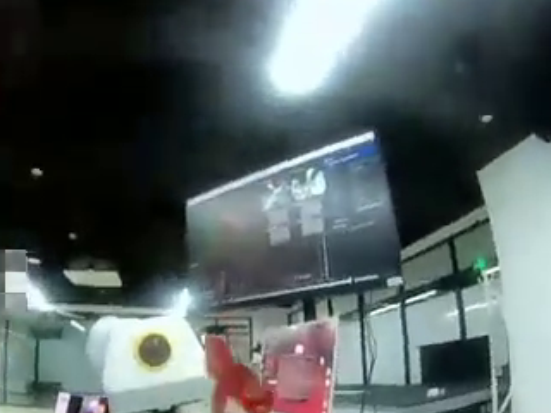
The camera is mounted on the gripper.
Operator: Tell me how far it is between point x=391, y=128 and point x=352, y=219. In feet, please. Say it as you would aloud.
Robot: Six feet
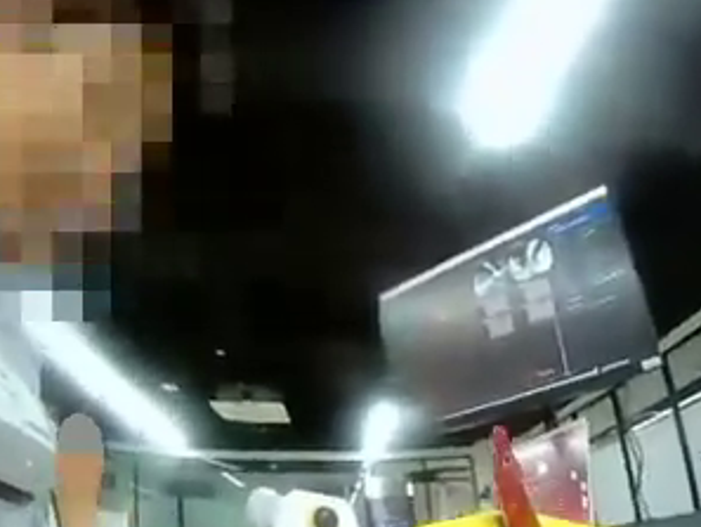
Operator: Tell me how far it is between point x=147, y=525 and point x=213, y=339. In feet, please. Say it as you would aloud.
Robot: Ten feet
